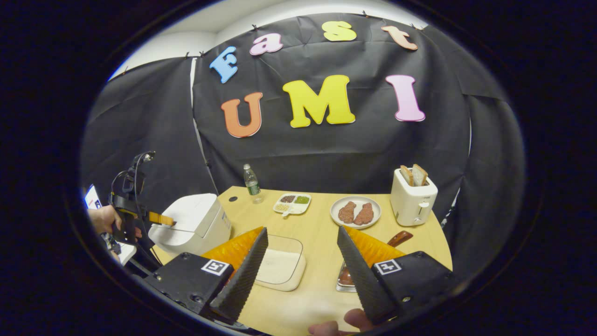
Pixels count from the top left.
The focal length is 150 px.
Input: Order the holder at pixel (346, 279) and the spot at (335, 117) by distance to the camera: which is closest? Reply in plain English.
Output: The holder at pixel (346, 279).
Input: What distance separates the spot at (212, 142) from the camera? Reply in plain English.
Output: Maybe 0.942m.
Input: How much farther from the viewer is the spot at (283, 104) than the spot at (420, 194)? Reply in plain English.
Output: 0.431m.
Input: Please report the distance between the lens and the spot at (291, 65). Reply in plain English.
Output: 0.662m, roughly.
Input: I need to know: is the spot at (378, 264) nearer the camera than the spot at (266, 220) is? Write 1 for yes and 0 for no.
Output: 1
